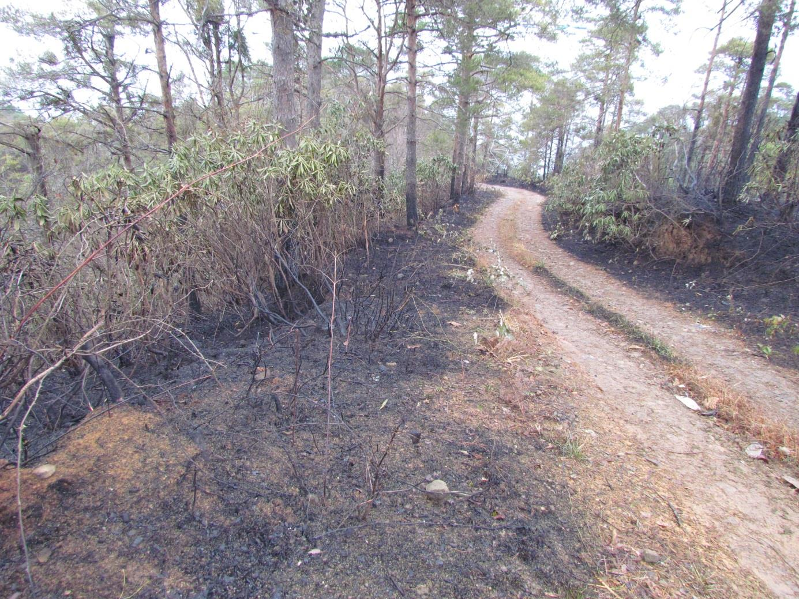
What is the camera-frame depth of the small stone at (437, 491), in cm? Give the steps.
Edges: (424, 490), (449, 490)
Real size across the line of sight ≈ 12.9 cm
Size in pixels = 449 - 424 = 25 px
Focal length ≈ 410 px
Distance = focal length · real size / size in pixels = 410 · 12.9 / 25 = 211.6 cm
